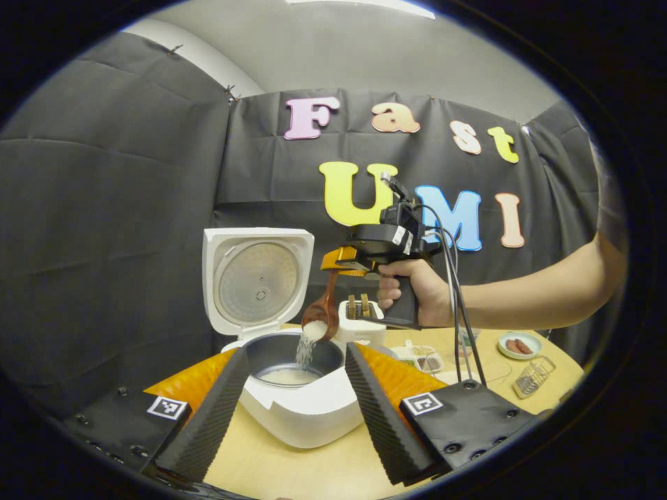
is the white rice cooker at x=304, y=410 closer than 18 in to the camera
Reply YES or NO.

YES.

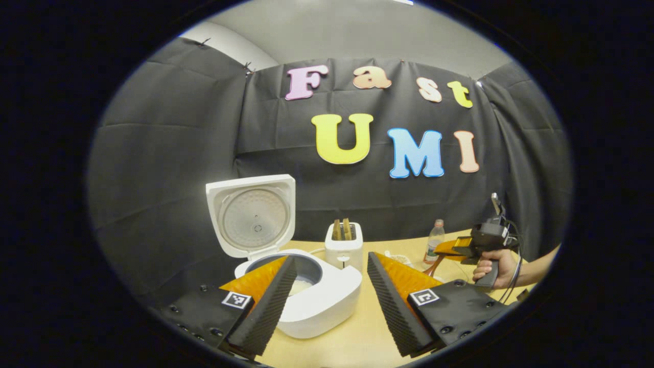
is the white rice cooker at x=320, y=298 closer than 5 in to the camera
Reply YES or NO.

NO.

